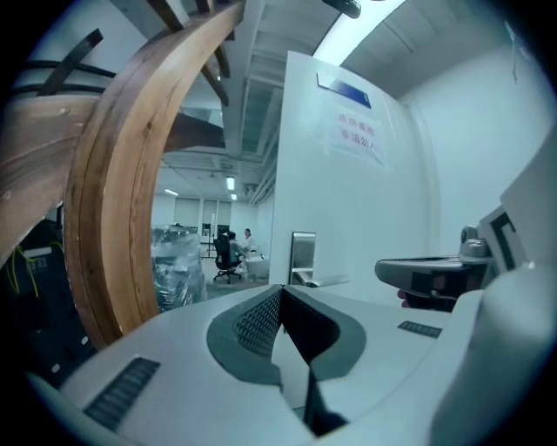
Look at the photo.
How far does the camera sit from the lock plate at 304,259?
a) 34.9 cm
b) 66.7 cm
-> a)
So how far away from us is the point at 327,322 in this picture?
a) 3.3 cm
b) 6.0 cm
c) 1.8 cm
d) 11.1 cm
-> b)
Estimate depth: the point at 280,291.
a) 2.3 cm
b) 4.8 cm
c) 20.0 cm
d) 9.8 cm
-> d)
